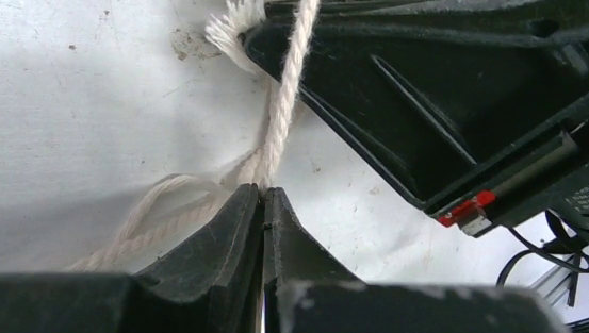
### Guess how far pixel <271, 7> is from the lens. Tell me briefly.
The camera is 0.149 m from pixel <271, 7>.

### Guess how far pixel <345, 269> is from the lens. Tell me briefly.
The camera is 0.082 m from pixel <345, 269>.

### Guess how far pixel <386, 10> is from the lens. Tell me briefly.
The camera is 0.134 m from pixel <386, 10>.

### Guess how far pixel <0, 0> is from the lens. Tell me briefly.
The camera is 0.118 m from pixel <0, 0>.

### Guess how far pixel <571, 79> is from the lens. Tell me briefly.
The camera is 0.132 m from pixel <571, 79>.

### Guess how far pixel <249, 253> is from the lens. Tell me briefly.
The camera is 0.102 m from pixel <249, 253>.

